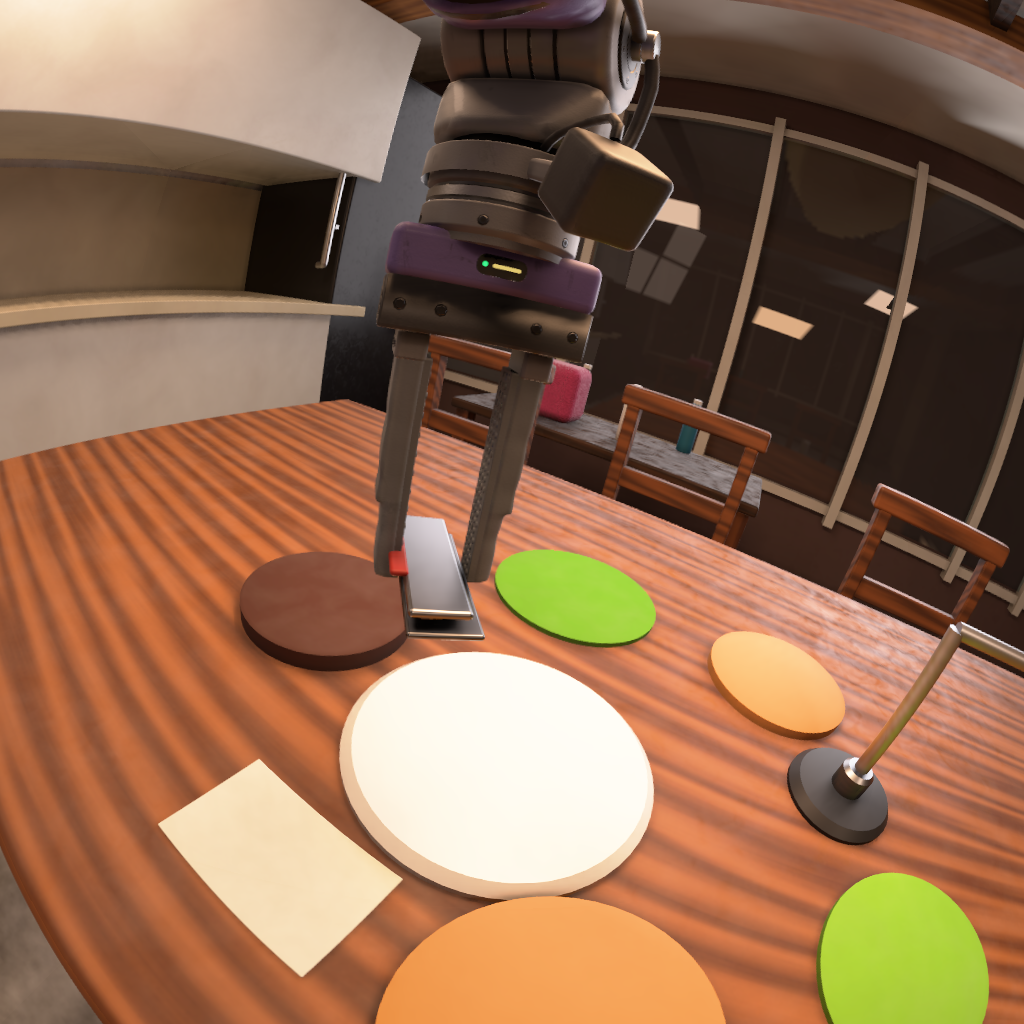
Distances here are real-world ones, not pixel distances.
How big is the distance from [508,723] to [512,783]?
0.06m

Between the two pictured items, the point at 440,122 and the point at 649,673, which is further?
the point at 649,673

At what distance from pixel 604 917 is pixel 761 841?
16.0 cm

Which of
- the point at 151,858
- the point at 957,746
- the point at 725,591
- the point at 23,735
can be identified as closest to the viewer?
the point at 151,858

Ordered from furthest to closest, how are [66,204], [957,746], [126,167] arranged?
[126,167]
[66,204]
[957,746]

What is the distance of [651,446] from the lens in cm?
189.5

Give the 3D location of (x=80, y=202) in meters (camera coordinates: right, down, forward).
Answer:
(-1.965, -1.409, 1.383)

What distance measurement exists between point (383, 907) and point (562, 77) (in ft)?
1.33

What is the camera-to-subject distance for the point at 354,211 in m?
1.99

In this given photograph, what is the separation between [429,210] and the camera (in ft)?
0.52

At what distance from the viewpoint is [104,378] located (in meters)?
1.33

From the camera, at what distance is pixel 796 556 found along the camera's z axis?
8.073ft

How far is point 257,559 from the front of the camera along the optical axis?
1.671 feet

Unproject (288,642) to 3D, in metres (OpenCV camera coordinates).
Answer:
(-0.185, 0.108, 0.381)

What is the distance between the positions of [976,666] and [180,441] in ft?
4.88

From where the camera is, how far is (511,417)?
8.11 inches

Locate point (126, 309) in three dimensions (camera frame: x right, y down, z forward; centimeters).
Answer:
(-131.2, -68.9, 127.0)

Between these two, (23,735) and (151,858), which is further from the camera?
(23,735)

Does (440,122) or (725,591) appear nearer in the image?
(440,122)

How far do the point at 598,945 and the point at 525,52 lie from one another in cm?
41.9

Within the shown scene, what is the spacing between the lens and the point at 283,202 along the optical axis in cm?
214.3

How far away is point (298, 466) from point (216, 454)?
0.15 m

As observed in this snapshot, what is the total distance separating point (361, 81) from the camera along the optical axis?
1.59m
